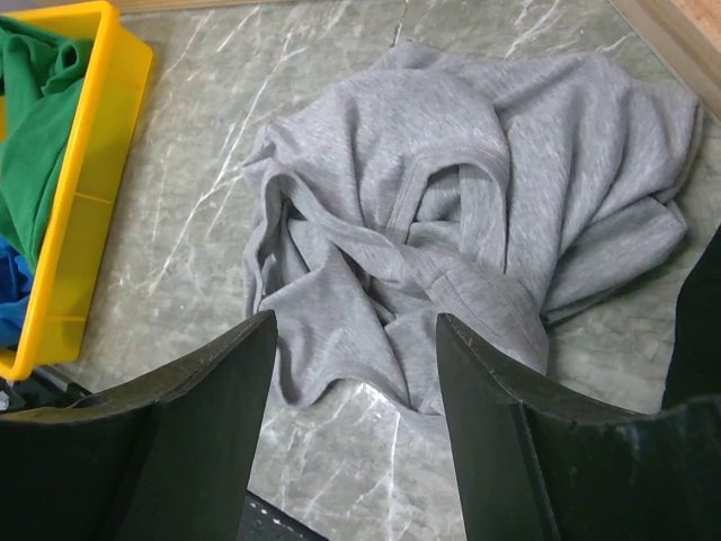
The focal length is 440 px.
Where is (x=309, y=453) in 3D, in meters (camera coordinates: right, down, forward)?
(-0.045, 0.140, 0.332)

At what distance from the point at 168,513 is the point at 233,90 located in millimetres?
410

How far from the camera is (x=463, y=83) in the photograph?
266mm

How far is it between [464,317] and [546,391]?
0.16 m

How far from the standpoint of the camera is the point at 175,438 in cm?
7.4

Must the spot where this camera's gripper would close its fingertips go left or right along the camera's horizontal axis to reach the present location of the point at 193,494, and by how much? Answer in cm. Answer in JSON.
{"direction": "left", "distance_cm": 2.7}

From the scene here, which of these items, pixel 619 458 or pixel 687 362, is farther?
pixel 687 362

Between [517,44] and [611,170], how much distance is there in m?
0.13

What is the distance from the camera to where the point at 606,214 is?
8.84 inches

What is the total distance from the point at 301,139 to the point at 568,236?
8.60 inches

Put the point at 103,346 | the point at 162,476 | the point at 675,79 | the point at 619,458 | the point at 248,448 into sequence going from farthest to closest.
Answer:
the point at 103,346 > the point at 675,79 > the point at 248,448 > the point at 162,476 > the point at 619,458

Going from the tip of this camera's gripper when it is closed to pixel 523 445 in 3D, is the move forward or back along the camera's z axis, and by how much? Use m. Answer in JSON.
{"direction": "back", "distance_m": 0.087}

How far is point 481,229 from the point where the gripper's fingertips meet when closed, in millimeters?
133

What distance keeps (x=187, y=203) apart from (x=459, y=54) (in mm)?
277

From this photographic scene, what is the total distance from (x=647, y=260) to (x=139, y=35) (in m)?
0.54

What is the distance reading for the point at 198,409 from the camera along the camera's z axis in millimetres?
83

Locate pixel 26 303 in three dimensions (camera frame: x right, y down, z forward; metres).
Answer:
(-0.333, 0.034, 0.425)

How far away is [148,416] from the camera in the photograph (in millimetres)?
66

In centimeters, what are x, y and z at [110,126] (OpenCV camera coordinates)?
(-26.0, -14.3, 44.2)

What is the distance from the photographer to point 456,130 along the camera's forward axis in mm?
260

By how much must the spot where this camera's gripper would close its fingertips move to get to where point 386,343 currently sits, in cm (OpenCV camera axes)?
(1.8, 3.3, 15.3)

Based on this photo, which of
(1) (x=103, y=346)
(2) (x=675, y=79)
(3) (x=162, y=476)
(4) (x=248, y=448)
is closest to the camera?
(3) (x=162, y=476)

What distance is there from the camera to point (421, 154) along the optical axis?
0.845 ft

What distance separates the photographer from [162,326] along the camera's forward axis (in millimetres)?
418

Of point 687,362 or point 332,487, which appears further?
point 332,487

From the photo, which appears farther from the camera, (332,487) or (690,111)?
(332,487)

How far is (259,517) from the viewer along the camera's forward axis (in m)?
0.34
